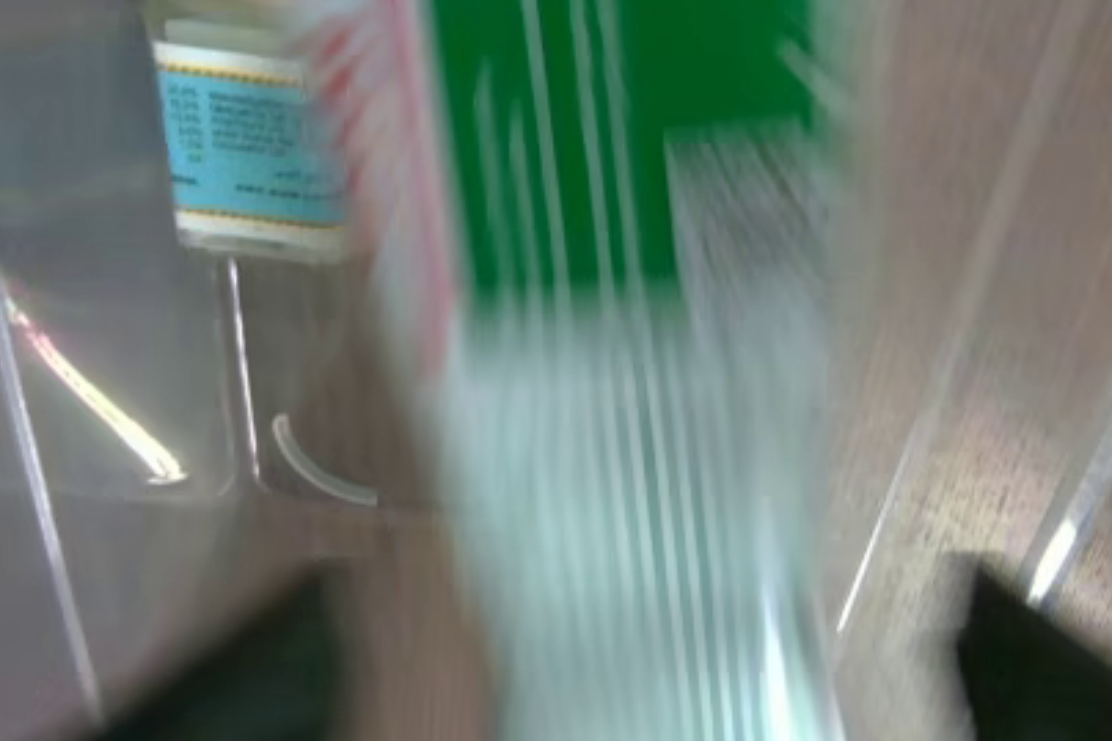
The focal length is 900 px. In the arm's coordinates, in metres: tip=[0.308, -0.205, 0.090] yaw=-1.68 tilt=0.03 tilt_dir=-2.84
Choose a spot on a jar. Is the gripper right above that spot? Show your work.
Jar: at (246, 67)
Where the gripper would land: (648, 221)
Error right in the picture ~ -0.056 m
Error up in the picture ~ 0.043 m
Picture right, in the arm's axes = (cos(yaw), sin(yaw)) = (cos(-1.68), sin(-1.68)) = (-0.109, -0.994)
Picture up, in the arm's axes = (-sin(yaw), cos(yaw)) = (0.994, -0.109)
Move = error right * picture right + error up * picture up = -0.056 * (-0.109, -0.994) + 0.043 * (0.994, -0.109) = (0.049, 0.051) m
New position = tip + move = (0.308, -0.205) + (0.049, 0.051) = (0.357, -0.154) m
Distance to move = sqrt(0.049**2 + 0.051**2) = 0.071 m
Lined up (within 0.02 m)? 0.071 >= 0.02, so no
